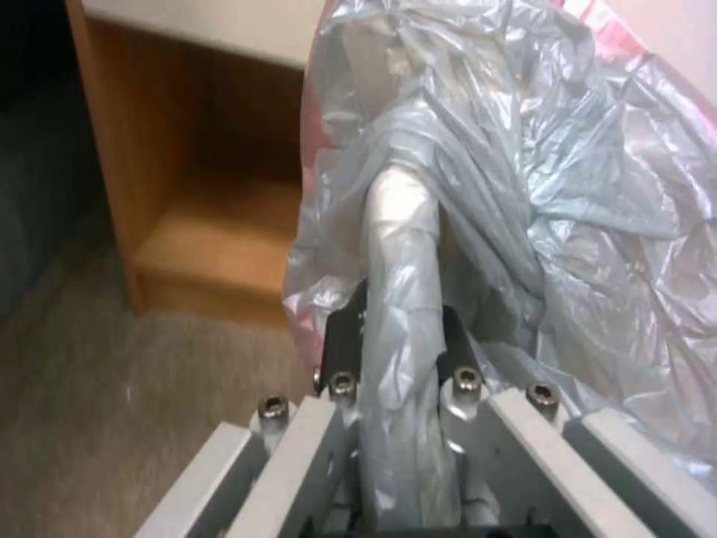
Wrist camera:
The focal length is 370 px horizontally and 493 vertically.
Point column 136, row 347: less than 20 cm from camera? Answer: No
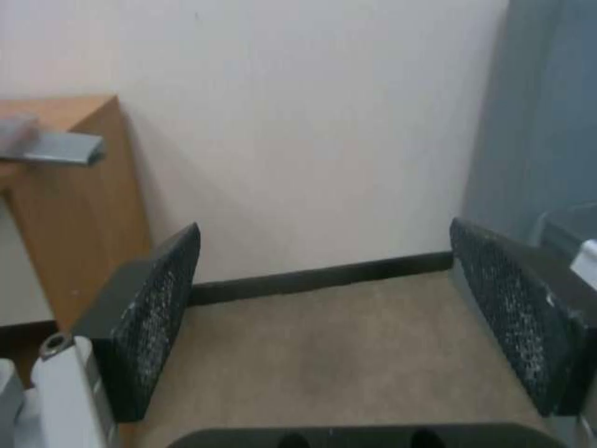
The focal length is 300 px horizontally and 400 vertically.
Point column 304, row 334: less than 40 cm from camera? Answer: No
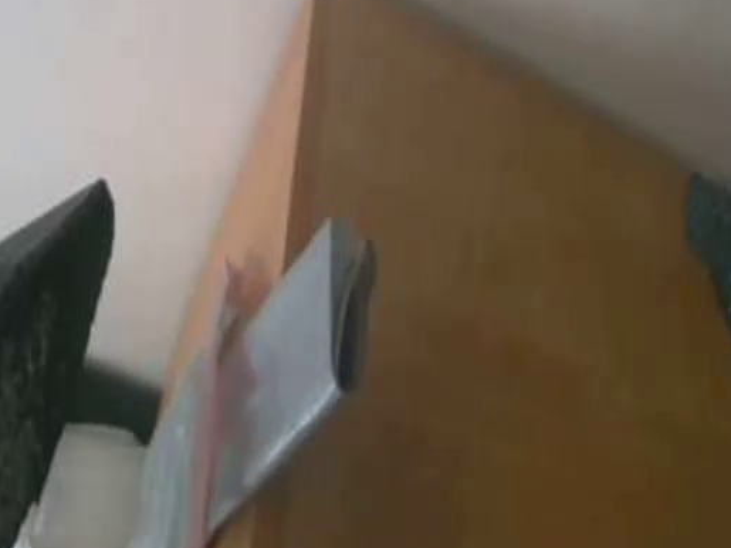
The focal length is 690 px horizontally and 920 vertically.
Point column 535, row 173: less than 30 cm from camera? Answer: No
